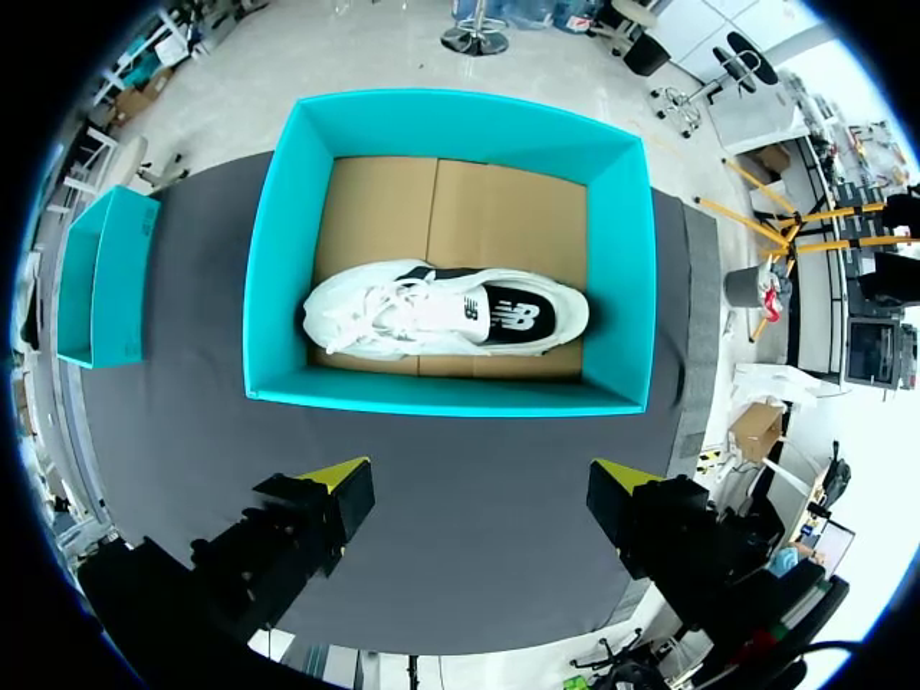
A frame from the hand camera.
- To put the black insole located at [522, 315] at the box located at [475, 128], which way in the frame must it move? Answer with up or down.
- Up.
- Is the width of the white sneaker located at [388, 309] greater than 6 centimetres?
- Yep.
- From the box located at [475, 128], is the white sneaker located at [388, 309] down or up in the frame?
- Down.
